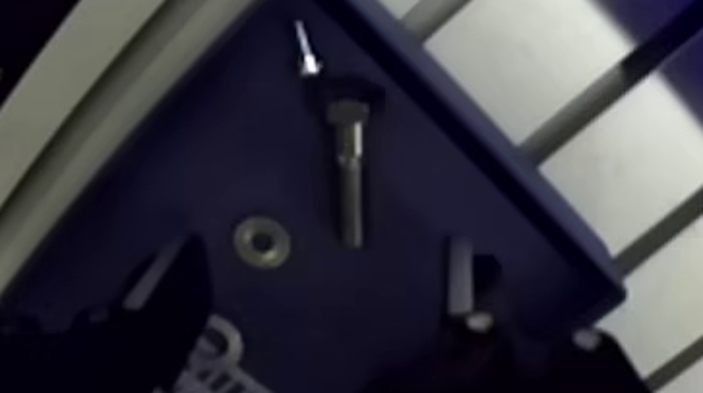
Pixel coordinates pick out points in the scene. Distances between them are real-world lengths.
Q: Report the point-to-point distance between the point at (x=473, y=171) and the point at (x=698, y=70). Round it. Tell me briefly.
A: It's about 0.07 meters.
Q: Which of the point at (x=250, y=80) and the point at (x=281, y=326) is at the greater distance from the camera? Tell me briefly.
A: The farther one is the point at (x=281, y=326).
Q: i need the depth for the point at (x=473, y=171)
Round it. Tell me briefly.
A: The point at (x=473, y=171) sits about 0.21 meters away.
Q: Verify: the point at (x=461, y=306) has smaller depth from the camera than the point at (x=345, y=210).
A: yes
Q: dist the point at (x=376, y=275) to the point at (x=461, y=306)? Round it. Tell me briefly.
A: 0.09 meters
